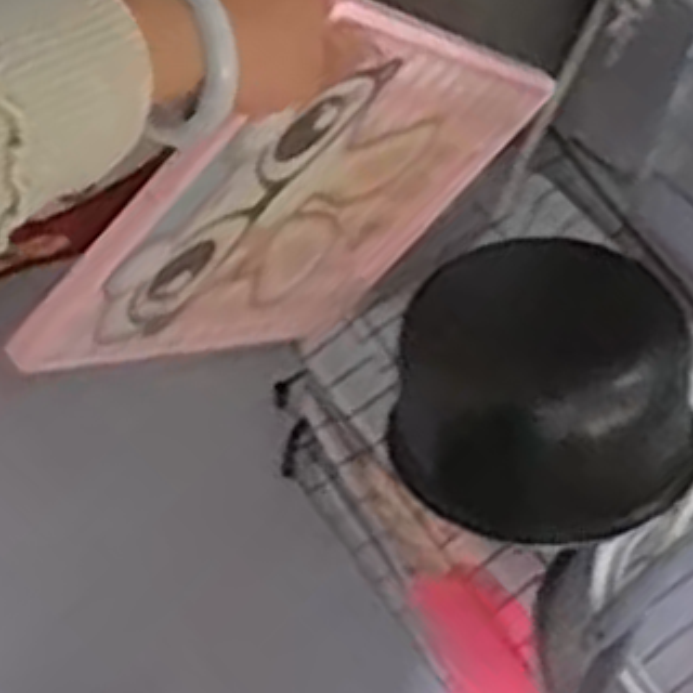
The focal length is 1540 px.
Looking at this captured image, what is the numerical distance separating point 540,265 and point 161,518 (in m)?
0.624

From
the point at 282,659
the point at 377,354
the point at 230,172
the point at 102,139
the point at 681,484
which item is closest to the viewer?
the point at 102,139

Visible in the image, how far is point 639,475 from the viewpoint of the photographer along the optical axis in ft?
3.036

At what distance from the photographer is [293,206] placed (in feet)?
2.508

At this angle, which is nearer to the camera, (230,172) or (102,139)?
(102,139)

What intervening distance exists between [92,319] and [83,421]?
821 millimetres

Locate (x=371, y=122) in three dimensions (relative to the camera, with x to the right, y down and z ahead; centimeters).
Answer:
(1.2, -11.1, 75.4)

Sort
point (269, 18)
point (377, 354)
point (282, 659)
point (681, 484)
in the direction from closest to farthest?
point (269, 18) → point (681, 484) → point (377, 354) → point (282, 659)

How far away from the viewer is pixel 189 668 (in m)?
1.438

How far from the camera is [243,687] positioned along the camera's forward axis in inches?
56.17

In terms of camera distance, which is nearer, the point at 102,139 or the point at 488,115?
the point at 102,139

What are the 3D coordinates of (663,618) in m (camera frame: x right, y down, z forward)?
(0.203, 0.173, 1.004)

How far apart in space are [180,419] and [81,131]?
100.4 cm

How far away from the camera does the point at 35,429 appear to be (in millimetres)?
1500

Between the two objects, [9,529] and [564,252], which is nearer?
[564,252]

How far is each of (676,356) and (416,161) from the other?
0.203 meters

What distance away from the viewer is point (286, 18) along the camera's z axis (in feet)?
1.881

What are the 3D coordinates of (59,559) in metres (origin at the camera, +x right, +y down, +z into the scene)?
(-0.272, 0.201, 1.479)

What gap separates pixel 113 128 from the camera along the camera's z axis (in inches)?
20.29

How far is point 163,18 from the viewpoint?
0.543 meters

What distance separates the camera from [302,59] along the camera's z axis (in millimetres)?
583

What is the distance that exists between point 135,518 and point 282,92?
958 mm

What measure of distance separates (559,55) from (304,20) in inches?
17.52
